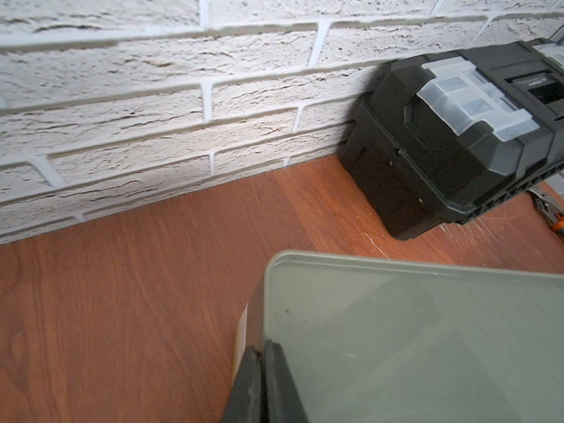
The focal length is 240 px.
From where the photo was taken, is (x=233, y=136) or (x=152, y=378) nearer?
(x=152, y=378)

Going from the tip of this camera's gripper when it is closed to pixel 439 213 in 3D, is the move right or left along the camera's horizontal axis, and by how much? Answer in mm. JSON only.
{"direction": "right", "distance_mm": 206}

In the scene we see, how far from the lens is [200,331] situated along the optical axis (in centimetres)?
27.8

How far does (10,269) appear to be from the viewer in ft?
0.86

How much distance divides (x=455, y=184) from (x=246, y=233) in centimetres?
27.5

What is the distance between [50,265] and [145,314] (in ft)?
0.45

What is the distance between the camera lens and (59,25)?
0.532ft

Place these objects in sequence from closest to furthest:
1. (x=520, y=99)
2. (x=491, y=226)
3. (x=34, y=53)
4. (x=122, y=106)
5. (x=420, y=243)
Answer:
(x=34, y=53) → (x=122, y=106) → (x=520, y=99) → (x=420, y=243) → (x=491, y=226)

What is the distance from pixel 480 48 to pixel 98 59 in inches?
19.83

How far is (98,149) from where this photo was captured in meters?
0.25

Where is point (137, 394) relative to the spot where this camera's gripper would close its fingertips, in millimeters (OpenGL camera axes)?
(-147, -130, -143)

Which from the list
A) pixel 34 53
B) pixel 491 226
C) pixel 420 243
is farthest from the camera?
pixel 491 226

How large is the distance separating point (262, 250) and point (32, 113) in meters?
0.28

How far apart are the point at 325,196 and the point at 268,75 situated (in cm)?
20.8

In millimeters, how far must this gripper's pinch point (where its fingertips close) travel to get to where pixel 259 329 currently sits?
9

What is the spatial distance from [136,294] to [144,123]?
193 mm

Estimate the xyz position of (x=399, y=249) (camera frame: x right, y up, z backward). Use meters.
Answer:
(0.189, -0.059, -0.400)

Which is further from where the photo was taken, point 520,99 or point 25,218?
point 520,99

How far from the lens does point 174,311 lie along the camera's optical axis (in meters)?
0.28

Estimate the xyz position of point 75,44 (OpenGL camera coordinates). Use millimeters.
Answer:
(-160, 121, -174)

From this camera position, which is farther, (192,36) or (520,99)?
(520,99)

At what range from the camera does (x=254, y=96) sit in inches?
11.69

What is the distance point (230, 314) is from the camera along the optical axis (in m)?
0.29

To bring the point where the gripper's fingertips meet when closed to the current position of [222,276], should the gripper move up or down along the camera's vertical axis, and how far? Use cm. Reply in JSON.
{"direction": "down", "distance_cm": 3.0}

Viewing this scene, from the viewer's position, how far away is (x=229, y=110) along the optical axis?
0.29m

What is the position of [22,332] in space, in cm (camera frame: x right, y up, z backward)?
(-28.8, -12.6, -23.7)

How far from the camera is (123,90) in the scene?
216mm
